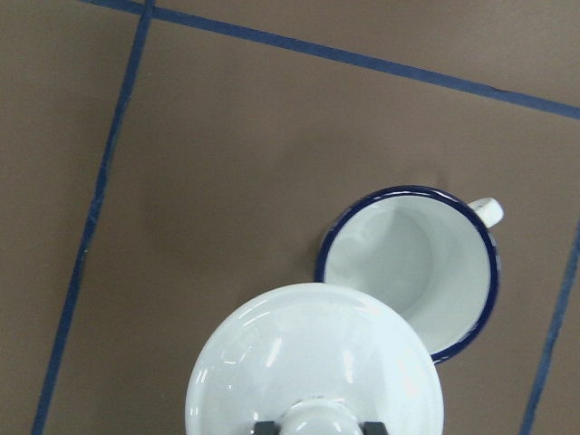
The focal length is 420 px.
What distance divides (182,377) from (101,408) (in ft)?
0.242

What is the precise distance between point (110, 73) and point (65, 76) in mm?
38

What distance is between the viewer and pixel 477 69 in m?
0.346

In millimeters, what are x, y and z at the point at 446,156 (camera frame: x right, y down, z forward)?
(129, -52, 347)

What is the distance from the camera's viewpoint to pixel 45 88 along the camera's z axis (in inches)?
13.91

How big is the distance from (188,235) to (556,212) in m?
0.305

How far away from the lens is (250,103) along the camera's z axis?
0.350 meters

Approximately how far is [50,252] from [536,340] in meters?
0.413

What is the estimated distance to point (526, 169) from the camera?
34.6 cm

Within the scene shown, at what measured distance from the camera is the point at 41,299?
35.4 centimetres

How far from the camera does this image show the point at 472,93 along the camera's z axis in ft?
1.136

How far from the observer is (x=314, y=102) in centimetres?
34.9

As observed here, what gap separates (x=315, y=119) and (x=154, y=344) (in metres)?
0.232

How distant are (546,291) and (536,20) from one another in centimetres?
22.4

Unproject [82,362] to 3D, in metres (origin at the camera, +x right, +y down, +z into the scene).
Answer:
(-0.174, 0.121, 0.353)

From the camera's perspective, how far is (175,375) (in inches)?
13.87

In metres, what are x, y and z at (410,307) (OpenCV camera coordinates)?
(0.093, 0.069, 0.326)

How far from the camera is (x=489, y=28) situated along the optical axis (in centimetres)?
34.5
